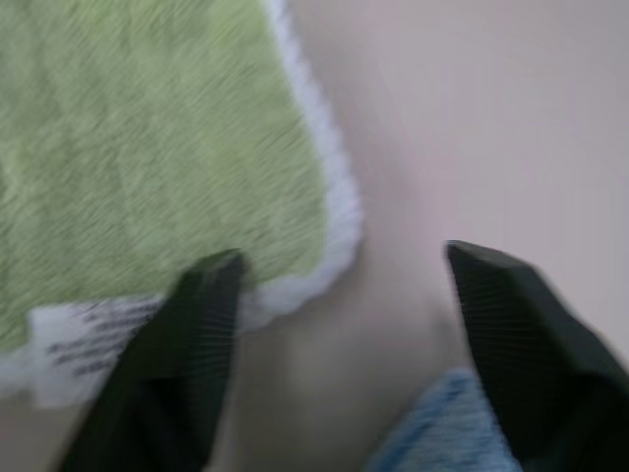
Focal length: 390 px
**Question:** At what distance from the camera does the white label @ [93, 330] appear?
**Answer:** about 8.7 cm

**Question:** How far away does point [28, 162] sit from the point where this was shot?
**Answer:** about 9.8 cm

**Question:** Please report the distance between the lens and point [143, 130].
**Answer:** about 10.9 cm

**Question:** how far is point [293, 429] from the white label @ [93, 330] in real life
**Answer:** about 6.0 cm

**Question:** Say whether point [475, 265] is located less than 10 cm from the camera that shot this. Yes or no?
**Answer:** yes

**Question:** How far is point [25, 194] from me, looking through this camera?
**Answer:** about 9.5 cm

